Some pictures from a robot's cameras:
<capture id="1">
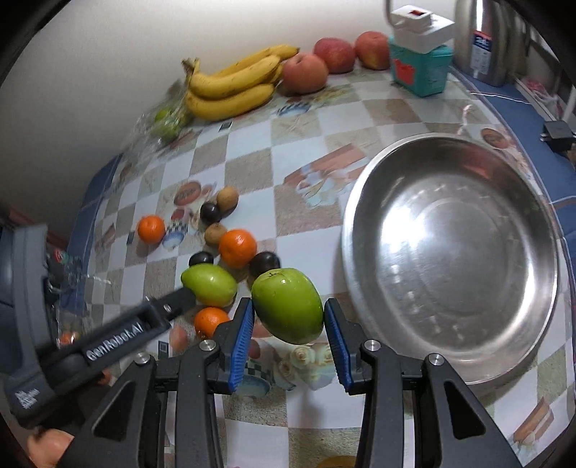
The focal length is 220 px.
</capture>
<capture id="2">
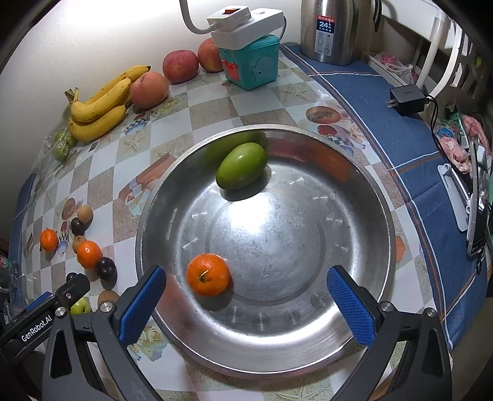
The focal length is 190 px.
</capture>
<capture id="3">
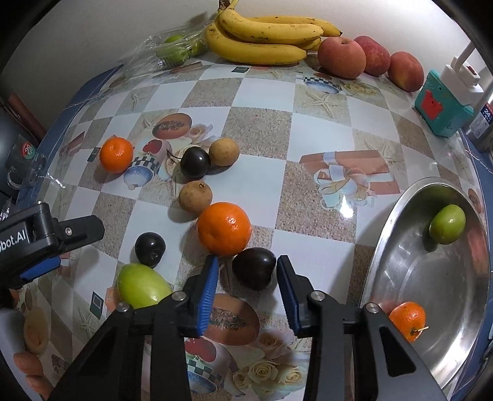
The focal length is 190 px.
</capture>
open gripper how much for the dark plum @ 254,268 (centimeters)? Around 2.7 cm, I'd say.
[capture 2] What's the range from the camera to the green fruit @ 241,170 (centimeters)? Somewhere near 17.3 cm.
